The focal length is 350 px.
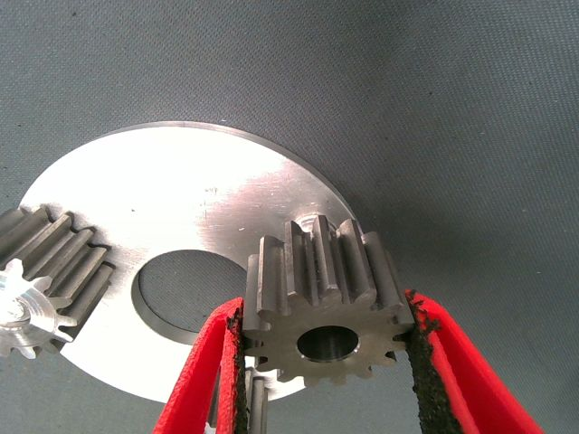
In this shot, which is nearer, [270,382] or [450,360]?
[450,360]

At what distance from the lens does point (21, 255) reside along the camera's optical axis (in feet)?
0.316

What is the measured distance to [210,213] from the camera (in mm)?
116

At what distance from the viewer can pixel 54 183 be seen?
0.110 metres

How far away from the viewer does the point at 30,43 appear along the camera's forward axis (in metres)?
0.096

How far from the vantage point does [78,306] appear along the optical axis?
0.106 m

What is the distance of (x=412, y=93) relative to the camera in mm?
106

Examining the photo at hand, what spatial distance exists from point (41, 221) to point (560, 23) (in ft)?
0.549

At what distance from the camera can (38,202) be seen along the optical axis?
0.112 meters

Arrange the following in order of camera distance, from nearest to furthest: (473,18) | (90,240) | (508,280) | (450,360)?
1. (450,360)
2. (473,18)
3. (90,240)
4. (508,280)

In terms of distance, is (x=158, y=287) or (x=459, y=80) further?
(x=158, y=287)

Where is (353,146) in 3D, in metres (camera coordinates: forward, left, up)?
(0.112, -0.019, 0.021)

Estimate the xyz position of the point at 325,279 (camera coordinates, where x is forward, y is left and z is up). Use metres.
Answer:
(0.076, -0.007, -0.015)

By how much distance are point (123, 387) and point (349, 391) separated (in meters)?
0.109

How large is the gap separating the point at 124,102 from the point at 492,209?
129 millimetres

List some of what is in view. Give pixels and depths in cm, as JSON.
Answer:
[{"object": "smaller gear", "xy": [316, 268], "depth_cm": 8.2}, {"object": "plate", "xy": [200, 194], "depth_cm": 11.2}]

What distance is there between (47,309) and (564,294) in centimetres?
19.2

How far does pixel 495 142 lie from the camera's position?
0.114 m
